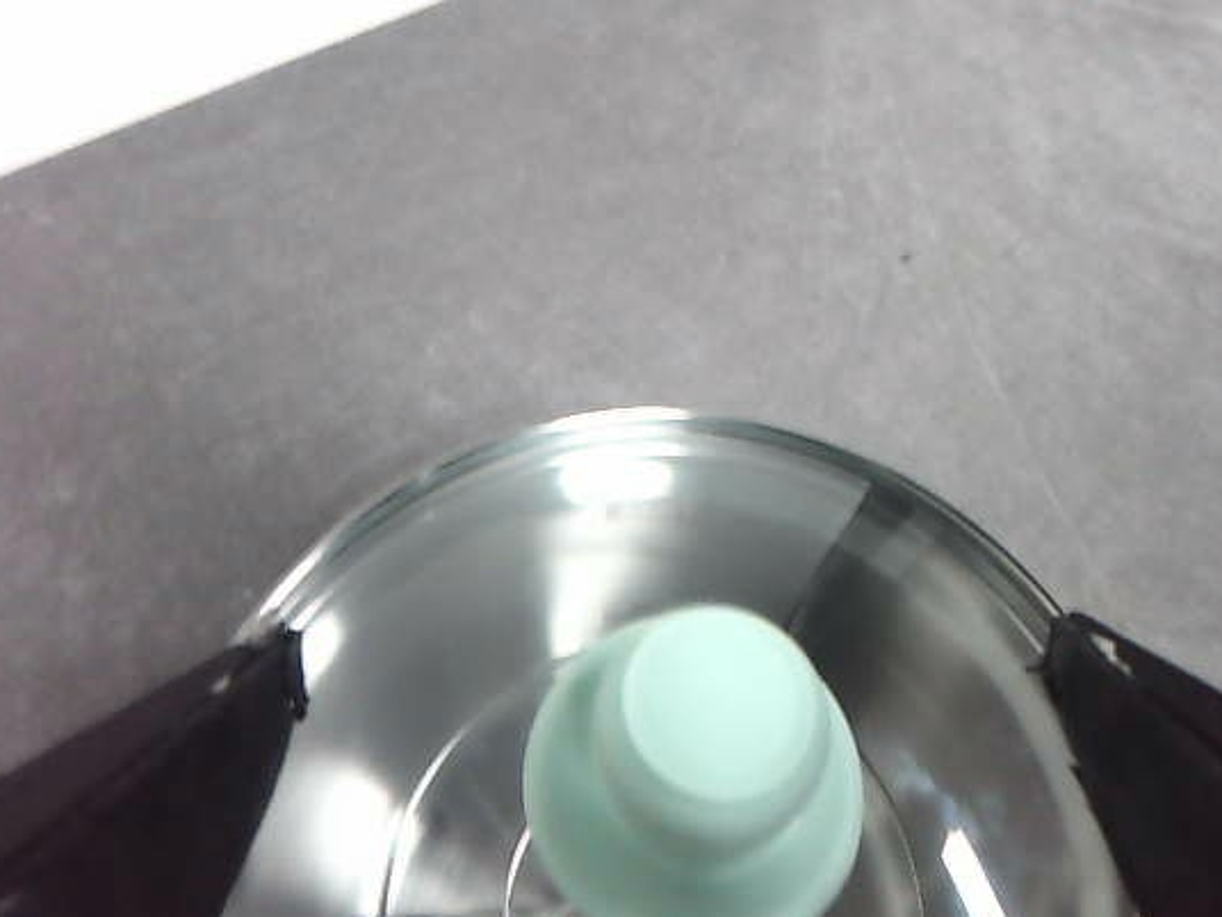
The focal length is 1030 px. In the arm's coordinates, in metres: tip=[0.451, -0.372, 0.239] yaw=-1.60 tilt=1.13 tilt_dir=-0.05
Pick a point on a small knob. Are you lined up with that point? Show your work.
Small knob: at (694, 781)
Spot straight below the gripper: (682, 702)
Error right in the picture ≈ 0.001 m
Error up in the picture ≈ -0.009 m
Picture right, in the arm's axes = (cos(yaw), sin(yaw)) = (cos(-1.60), sin(-1.60)) = (-0.029, -1.000)
Picture up, in the arm's axes = (-sin(yaw), cos(yaw)) = (1.000, -0.029)
Move = error right × picture right + error up × picture up = 0.001 × (-0.029, -1.000) + (-0.009) × (1.000, -0.029) = (-0.009, -0.001) m
New position = tip + move = (0.451, -0.372) + (-0.009, -0.001) = (0.442, -0.373) m
Length of the move = √((-0.009)² + (-0.001)²) = 0.009 m
Lined up (within 0.02 m)? 0.009 < 0.02, so yes
